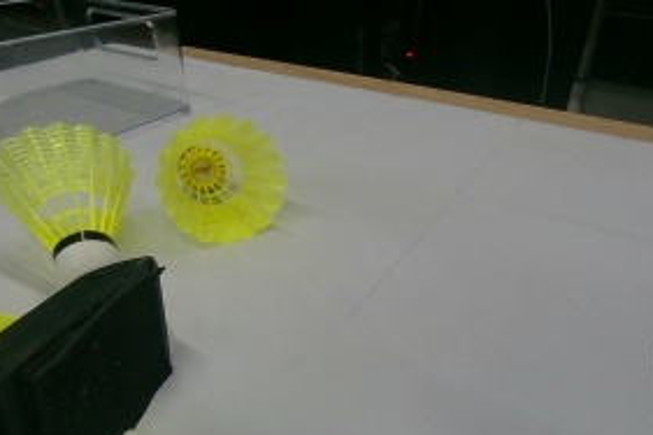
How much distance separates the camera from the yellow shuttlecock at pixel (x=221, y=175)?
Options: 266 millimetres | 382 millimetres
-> 266 millimetres
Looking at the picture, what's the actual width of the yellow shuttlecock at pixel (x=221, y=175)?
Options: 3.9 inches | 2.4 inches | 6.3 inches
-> 2.4 inches
